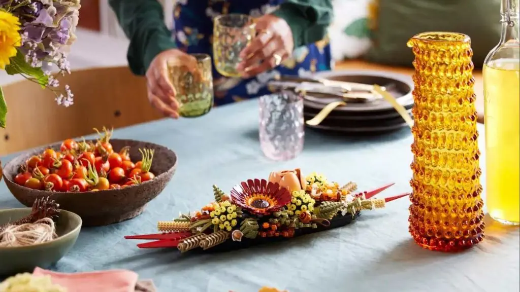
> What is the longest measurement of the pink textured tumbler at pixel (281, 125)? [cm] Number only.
11
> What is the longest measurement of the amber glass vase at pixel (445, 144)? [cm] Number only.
27
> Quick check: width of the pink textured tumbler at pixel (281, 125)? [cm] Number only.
7
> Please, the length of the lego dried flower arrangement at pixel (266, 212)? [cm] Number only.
36
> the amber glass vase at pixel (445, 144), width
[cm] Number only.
8
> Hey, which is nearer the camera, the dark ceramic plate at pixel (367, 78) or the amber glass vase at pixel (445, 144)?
amber glass vase
